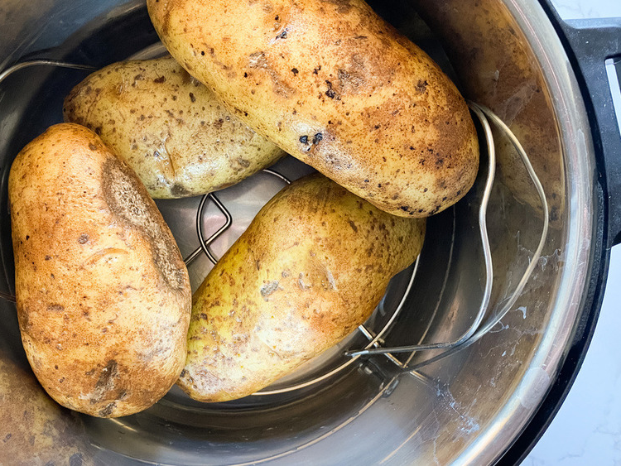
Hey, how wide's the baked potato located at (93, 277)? Close to 5.6 centimetres.
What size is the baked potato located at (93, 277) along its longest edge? I'd put the baked potato located at (93, 277) at 9.9 centimetres.
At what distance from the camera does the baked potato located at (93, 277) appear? I'd say 21.3 centimetres.
